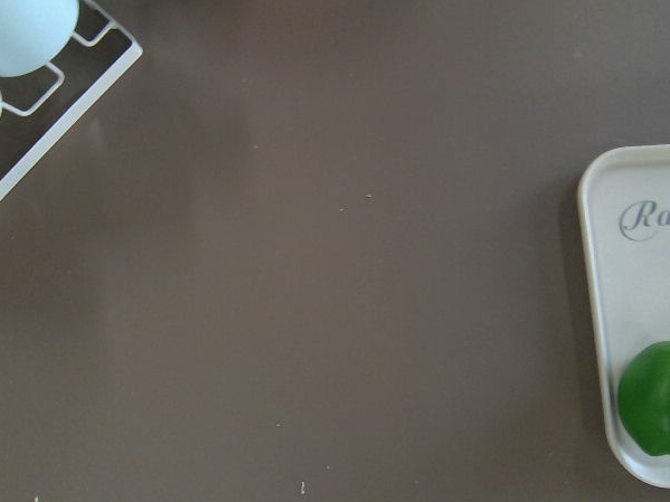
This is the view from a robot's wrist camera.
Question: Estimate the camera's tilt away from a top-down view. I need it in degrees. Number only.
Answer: 8

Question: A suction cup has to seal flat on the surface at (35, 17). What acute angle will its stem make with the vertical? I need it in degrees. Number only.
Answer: 57

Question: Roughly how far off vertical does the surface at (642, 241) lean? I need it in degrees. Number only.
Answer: 90

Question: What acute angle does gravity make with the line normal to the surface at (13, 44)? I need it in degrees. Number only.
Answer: 60

